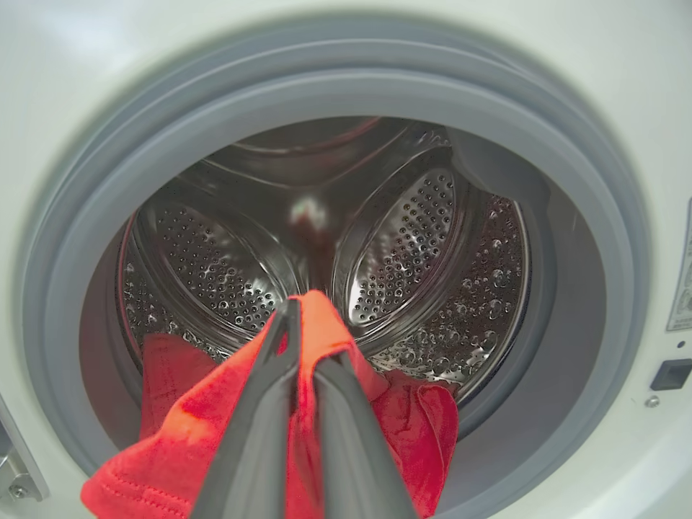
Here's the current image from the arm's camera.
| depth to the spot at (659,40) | 13 cm |
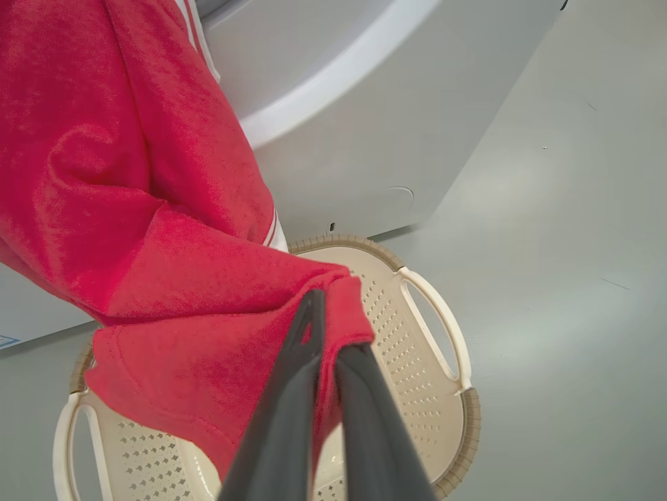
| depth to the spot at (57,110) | 15 cm |
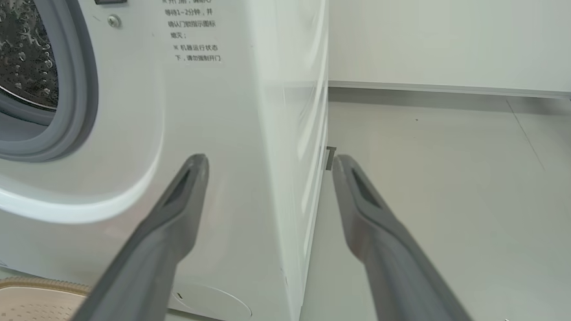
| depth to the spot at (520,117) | 88 cm |
